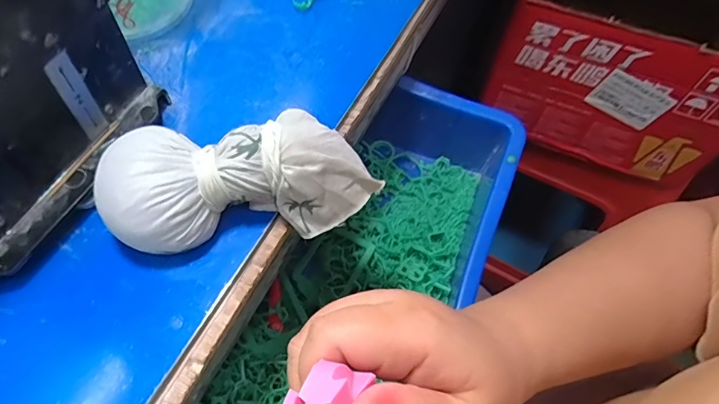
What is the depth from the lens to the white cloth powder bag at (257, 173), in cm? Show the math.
Edge pixels: (99, 215), (384, 182)
True size across the view ≈ 15.0 cm
Apparent size = sqrt((384 - 99)^2 + (215 - 182)^2) = 287 px
Focal length ≈ 450 px
Distance from the camera = focal length * true size / apparent size = 450 * 15.0 / 287 = 23.5 cm
